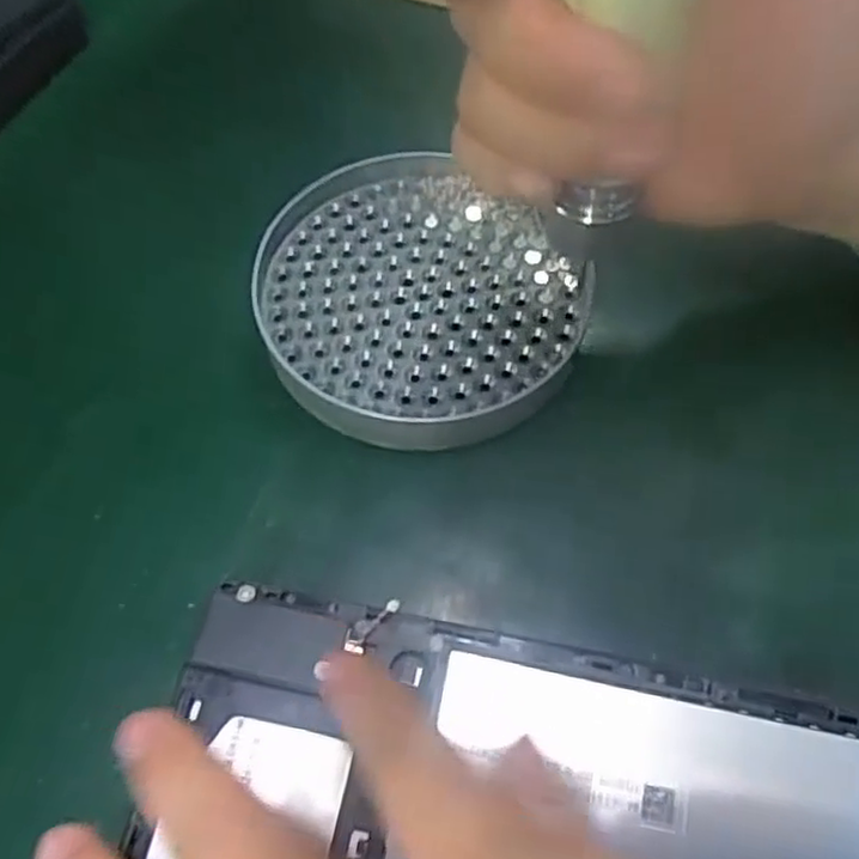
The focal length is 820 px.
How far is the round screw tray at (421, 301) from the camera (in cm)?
28.9
